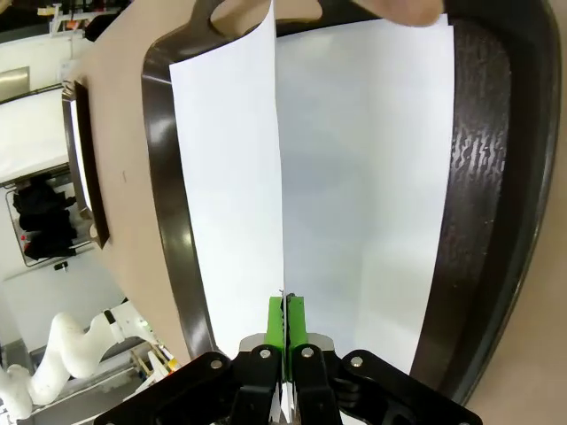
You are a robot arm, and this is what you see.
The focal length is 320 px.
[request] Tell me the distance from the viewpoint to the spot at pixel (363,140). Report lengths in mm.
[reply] 140 millimeters
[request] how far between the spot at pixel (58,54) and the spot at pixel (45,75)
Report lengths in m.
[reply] 0.308 meters
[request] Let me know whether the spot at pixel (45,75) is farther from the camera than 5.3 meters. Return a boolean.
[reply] False
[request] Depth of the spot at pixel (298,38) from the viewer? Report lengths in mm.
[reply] 147 millimeters
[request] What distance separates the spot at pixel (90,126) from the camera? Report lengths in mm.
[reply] 556 millimeters
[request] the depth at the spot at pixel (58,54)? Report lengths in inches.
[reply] 111.5 inches
